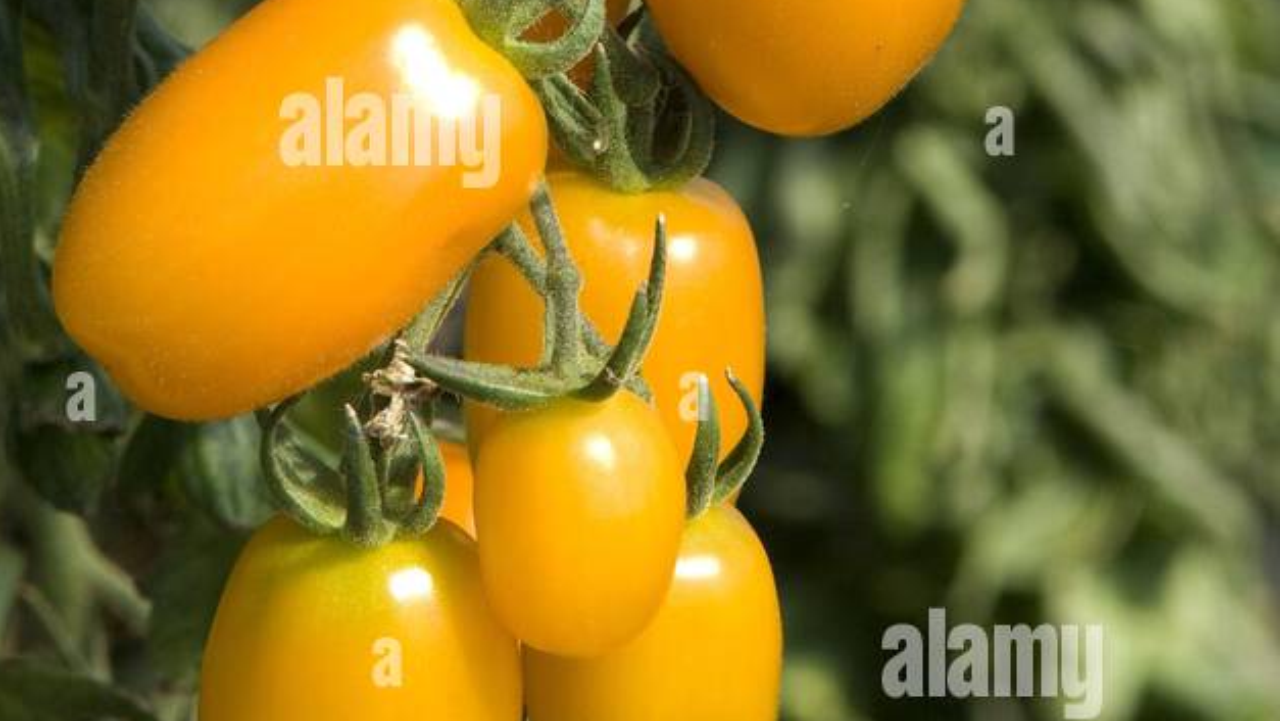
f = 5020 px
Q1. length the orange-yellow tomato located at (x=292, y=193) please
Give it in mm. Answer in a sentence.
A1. Along its longest axis, the orange-yellow tomato located at (x=292, y=193) measures 37 mm.

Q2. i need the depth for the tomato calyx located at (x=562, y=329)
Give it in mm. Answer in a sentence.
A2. From where the picture was taken, the tomato calyx located at (x=562, y=329) is about 382 mm away.

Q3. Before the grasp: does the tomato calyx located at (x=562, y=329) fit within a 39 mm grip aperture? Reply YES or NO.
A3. YES

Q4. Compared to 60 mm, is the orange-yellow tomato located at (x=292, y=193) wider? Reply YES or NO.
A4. NO

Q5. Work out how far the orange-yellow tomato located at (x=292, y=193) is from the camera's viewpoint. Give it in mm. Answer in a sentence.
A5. The depth of the orange-yellow tomato located at (x=292, y=193) is 375 mm.

